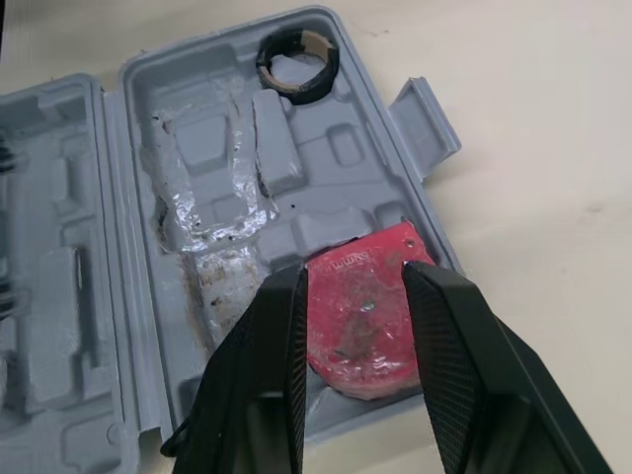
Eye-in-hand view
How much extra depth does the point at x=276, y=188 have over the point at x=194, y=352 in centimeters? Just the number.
2.7
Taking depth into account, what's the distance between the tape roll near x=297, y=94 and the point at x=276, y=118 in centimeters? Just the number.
2.0
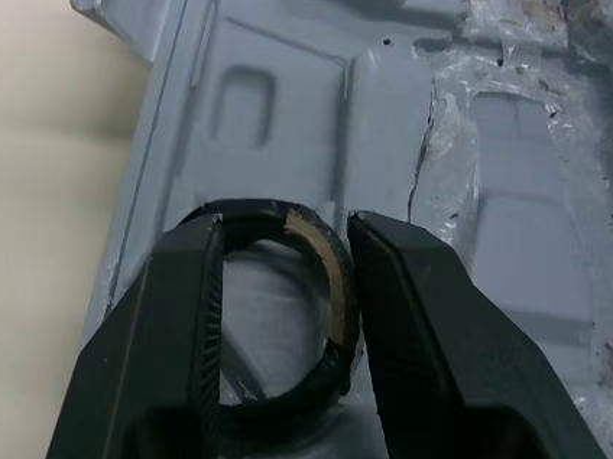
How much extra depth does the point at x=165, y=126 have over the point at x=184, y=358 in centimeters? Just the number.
5.6
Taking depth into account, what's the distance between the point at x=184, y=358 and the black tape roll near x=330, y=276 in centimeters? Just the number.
4.6
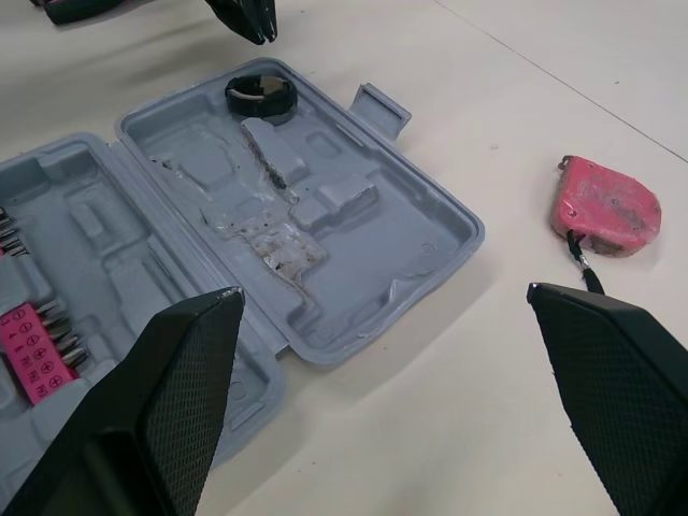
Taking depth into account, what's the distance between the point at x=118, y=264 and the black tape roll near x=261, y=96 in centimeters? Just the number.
13.7
